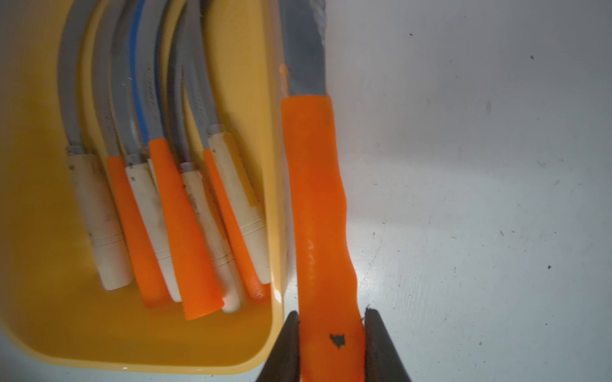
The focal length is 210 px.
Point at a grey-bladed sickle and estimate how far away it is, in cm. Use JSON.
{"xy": [67, 84], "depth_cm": 18.9}
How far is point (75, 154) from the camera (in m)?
0.197
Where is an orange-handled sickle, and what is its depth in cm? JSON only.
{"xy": [151, 284], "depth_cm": 20.3}
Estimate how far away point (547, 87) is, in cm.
15.8
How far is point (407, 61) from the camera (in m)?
0.165
